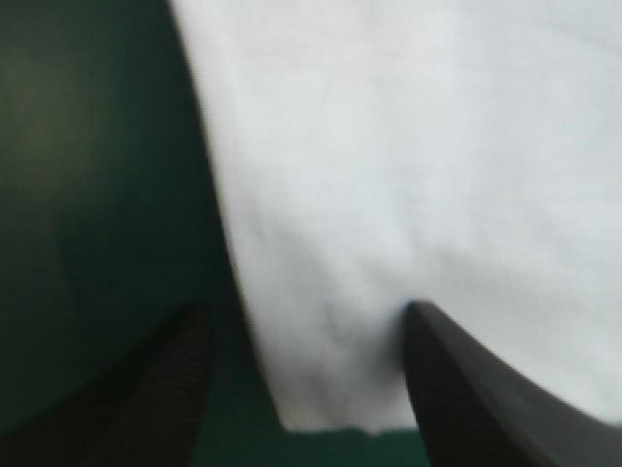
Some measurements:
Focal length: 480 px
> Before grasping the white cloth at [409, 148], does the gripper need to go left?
No.
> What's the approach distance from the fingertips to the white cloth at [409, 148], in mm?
Around 6 mm forward.
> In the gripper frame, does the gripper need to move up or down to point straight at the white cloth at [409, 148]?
Go up.
